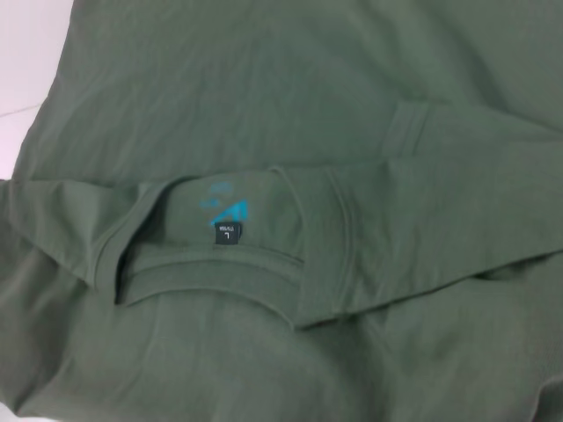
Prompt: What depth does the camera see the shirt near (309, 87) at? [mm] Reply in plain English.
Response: The depth is 346 mm.

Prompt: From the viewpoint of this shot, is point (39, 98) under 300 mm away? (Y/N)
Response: N

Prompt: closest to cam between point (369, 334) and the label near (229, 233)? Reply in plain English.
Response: Point (369, 334), I think.

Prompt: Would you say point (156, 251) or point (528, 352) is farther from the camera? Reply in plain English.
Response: Point (156, 251) is further.

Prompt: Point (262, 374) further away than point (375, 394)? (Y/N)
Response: Y

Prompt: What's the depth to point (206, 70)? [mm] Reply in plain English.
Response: 418 mm.

